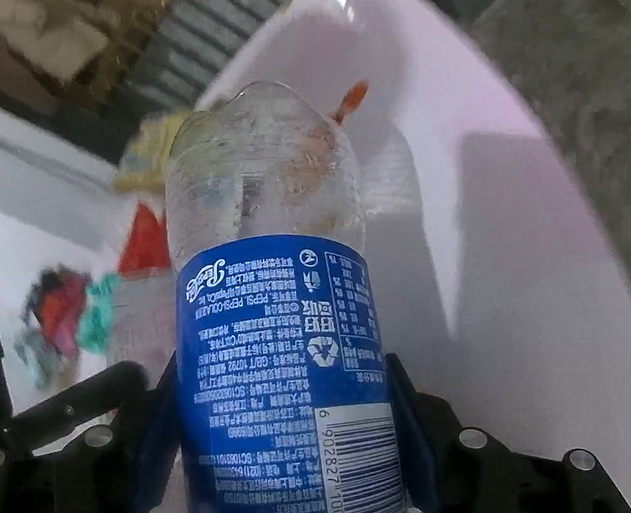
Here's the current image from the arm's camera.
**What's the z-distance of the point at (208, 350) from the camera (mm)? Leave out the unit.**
87

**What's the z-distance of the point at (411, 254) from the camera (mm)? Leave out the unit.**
156

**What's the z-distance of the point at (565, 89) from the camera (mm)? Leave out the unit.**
571

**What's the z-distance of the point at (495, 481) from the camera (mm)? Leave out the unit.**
62

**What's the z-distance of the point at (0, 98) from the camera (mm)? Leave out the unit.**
1266

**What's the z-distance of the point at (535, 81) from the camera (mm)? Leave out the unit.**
625

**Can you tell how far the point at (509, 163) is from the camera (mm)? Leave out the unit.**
137

